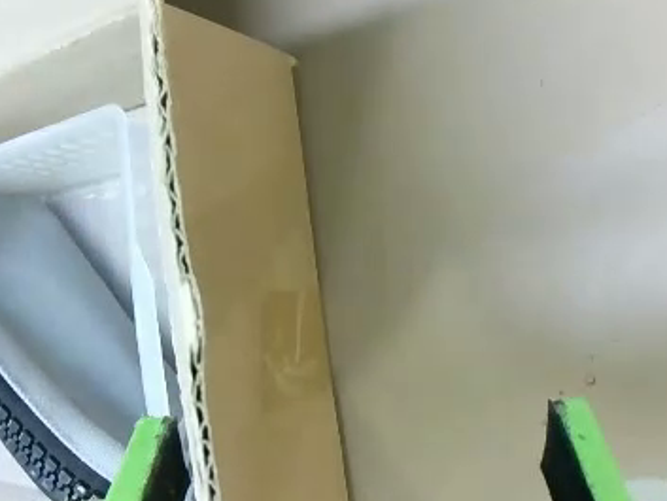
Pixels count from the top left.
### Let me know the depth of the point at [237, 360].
9.8in

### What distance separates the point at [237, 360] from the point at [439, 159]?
4.7in

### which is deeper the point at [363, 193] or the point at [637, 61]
the point at [363, 193]

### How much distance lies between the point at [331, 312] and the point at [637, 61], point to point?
6.8in

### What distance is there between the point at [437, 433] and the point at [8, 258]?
9.0in

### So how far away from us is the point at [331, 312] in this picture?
12.2in

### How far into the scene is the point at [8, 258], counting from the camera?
12.8in

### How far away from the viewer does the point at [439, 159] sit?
11.2in

